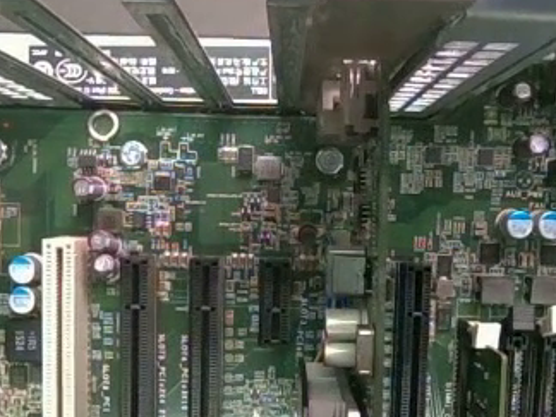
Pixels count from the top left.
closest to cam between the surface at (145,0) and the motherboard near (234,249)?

The surface at (145,0).

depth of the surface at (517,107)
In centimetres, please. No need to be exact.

About 20 centimetres.

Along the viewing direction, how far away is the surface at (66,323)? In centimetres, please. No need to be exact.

About 19 centimetres.

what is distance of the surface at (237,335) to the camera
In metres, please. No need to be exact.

About 0.20 metres.

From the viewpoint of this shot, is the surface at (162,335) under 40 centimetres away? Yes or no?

Yes.

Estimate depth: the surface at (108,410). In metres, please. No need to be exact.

About 0.20 metres.

